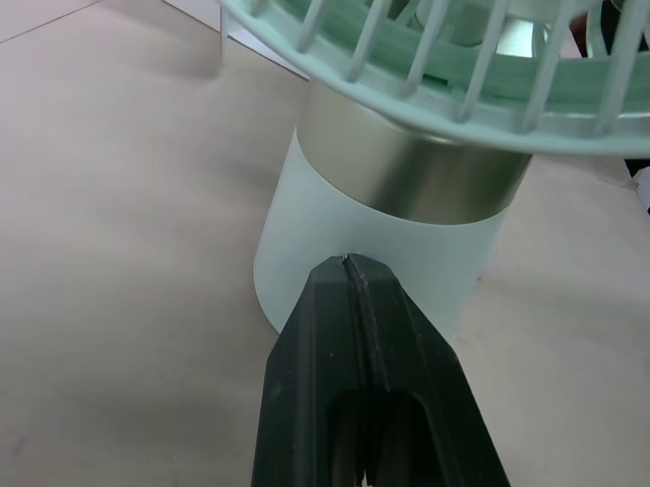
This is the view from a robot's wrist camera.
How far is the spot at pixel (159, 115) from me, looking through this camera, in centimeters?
21.0 centimeters
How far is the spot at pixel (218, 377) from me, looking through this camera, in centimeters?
12.2 centimeters
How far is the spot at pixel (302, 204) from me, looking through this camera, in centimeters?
10.8 centimeters
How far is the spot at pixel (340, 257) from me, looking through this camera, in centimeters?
10.2 centimeters
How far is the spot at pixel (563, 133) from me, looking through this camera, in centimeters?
6.7 centimeters
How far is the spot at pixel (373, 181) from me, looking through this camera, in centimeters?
9.3 centimeters
